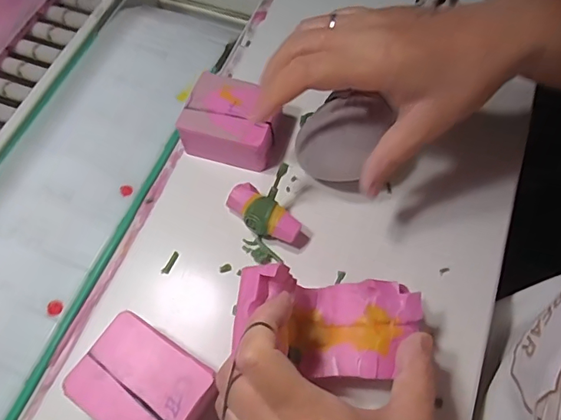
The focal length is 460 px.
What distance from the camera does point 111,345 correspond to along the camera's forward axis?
272 mm

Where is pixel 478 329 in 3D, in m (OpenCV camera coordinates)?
(0.133, 0.080, 0.313)

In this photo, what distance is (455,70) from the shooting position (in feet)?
0.84

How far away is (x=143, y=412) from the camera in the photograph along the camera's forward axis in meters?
0.26

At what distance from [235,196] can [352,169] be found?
8.6 centimetres

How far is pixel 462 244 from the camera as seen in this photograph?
0.33 m

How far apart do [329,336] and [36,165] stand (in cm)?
25.6

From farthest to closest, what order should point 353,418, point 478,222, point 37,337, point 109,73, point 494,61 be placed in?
point 109,73, point 478,222, point 37,337, point 494,61, point 353,418

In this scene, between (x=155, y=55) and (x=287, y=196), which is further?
(x=155, y=55)

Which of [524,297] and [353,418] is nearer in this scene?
[353,418]

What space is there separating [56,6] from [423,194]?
384mm

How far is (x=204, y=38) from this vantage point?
42.3cm

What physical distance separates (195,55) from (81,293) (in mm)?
225

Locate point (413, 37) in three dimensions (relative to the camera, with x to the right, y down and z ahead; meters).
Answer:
(0.073, -0.095, 0.255)

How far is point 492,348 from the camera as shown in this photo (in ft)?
1.16

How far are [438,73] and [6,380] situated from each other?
1.053 ft

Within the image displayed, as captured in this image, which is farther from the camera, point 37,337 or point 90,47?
point 90,47

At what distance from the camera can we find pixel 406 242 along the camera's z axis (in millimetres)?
337

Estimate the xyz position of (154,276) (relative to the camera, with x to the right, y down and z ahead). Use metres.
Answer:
(-0.090, 0.047, 0.330)

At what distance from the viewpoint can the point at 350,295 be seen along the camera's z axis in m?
0.29

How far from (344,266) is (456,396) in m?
0.11

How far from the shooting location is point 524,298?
351 millimetres

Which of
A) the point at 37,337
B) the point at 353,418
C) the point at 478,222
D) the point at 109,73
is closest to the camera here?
the point at 353,418
